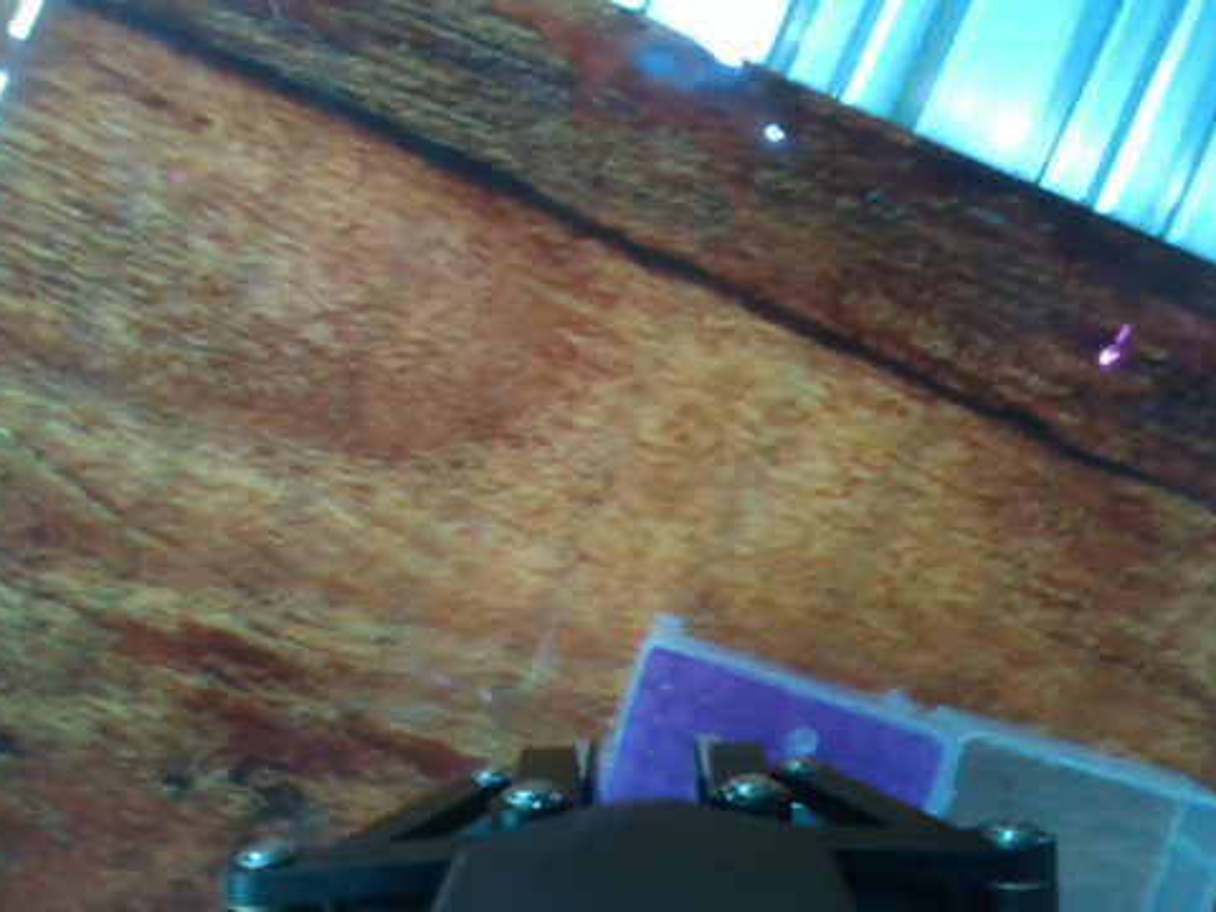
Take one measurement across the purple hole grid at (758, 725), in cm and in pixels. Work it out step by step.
Real span ≈ 7.5 cm
Endpoints: (621, 722), (917, 730)
Span in pixels = √((917 − 621)² + (730 − 722)²) = 296 px
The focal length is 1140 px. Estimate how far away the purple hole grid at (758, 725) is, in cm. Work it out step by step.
Depth = focal length × real span / span in pixels = 1140 × 7.5 / 296 = 28.9 cm
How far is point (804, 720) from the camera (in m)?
0.29
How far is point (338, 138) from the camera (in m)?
0.34
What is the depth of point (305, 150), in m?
0.34
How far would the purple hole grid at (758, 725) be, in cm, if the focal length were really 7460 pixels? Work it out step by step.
Depth = focal length × real span / span in pixels = 7460 × 7.5 / 296 = 189.0 cm
